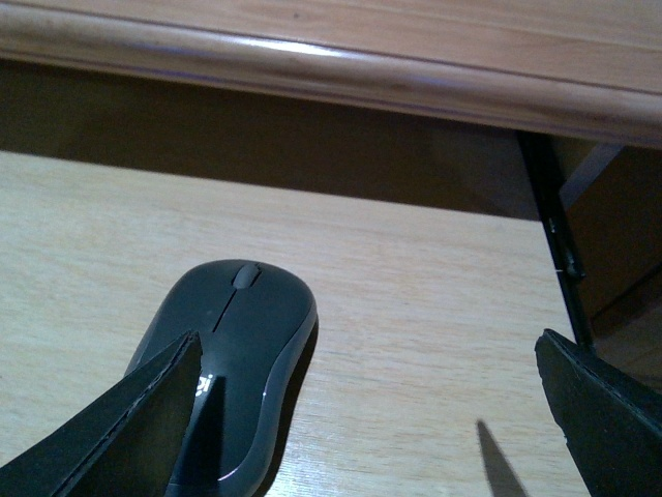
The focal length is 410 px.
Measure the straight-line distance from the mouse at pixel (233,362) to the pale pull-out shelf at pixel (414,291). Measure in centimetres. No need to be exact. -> 10 cm
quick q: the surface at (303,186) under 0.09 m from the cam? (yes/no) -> no
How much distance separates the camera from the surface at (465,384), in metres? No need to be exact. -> 0.17 m
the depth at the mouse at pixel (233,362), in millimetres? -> 130 mm
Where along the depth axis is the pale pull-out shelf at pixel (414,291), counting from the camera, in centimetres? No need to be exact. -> 19 cm
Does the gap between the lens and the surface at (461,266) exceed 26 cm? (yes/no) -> no
